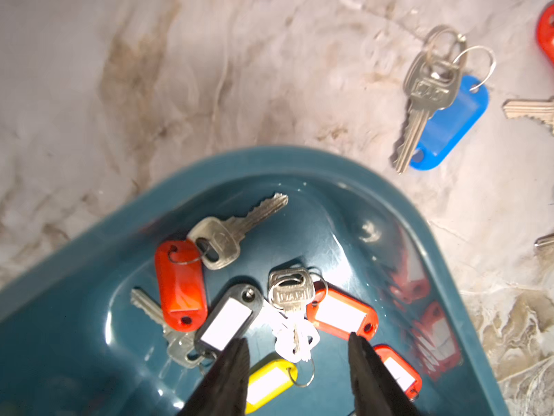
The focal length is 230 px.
**In the image from the wrist camera, what shift lines the gripper up on the blue tag at (450,123)? Give it in millimetres. A rough figure will do.**
73 millimeters to the right, 74 millimeters up

**In the image from the wrist camera, what shift lines the gripper up on the silver key at (224,234)? Give it in millimetres. A rough figure will do.**
37 millimeters to the left, 29 millimeters up

**In the image from the wrist camera, what shift lines the gripper up on the red tag at (180,278)? Give it in millimetres. A rough figure will do.**
58 millimeters to the left, 13 millimeters up

**How far does the hand need to go straight ahead to be even with the white tag at (233,314)? Give it in millimetres. A rough figure will do.**
25 millimeters

**I need the approach-axis distance from the fingertips to the silver key at (224,234). Give it in millimetres. A rough figure will do.**
36 millimeters

**If I wanted my jaws lined up with the white tag at (233,314), how far would I slide sideways? Give it in millimetres. A rough figure will do.**
35 millimeters to the left

